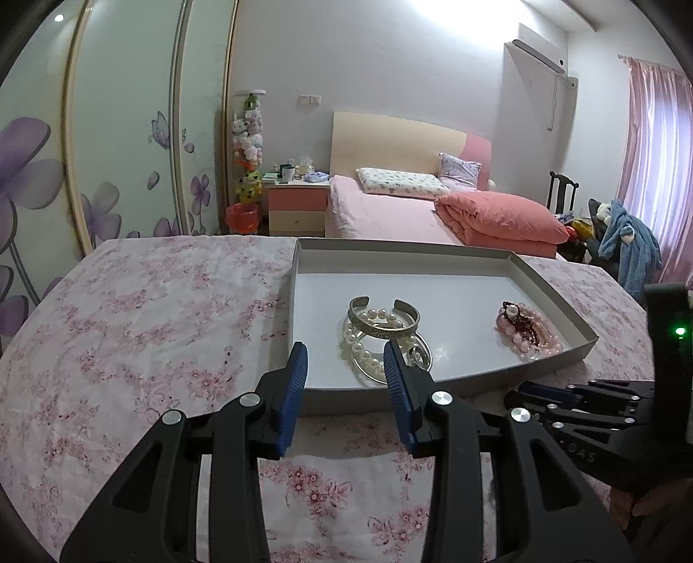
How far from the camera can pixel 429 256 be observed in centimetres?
34.4

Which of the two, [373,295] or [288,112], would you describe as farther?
[288,112]

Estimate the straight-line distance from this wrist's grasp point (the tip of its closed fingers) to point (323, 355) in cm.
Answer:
8.5

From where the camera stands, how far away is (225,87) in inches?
60.04

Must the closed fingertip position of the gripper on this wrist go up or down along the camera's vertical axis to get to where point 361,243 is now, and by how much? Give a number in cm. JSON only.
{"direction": "up", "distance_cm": 8.2}

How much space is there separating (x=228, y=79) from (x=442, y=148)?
1883 millimetres

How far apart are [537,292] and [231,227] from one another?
6.223 feet

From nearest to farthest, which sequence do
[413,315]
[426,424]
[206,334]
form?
[426,424]
[206,334]
[413,315]

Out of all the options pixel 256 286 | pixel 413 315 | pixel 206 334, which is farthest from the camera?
pixel 256 286

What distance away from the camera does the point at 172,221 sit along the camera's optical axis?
122.5 centimetres

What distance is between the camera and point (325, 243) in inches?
12.59

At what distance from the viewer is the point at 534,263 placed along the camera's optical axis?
0.416 m

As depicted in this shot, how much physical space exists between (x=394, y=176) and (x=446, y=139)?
703mm

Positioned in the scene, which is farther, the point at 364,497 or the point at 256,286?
the point at 256,286

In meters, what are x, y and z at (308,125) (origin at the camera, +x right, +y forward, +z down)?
(-0.301, 1.877, -1.250)

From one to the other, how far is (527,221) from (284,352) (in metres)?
1.388

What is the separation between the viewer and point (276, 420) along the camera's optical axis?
0.066 metres

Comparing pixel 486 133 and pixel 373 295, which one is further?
pixel 486 133

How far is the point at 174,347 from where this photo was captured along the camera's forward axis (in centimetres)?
19.4

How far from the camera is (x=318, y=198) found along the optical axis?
187.7cm

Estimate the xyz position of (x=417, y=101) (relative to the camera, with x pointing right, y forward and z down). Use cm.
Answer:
(60.7, 182.9, -152.4)

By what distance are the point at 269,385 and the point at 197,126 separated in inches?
71.42

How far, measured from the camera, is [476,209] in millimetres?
1134

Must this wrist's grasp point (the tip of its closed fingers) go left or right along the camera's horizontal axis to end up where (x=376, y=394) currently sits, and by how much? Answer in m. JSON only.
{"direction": "right", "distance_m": 0.019}

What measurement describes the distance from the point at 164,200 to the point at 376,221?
1119mm

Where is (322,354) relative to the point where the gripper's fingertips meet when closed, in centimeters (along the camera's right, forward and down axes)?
(-1.8, 8.2, 2.4)

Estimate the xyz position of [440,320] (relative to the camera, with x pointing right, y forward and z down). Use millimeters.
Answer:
(98, 262, 40)
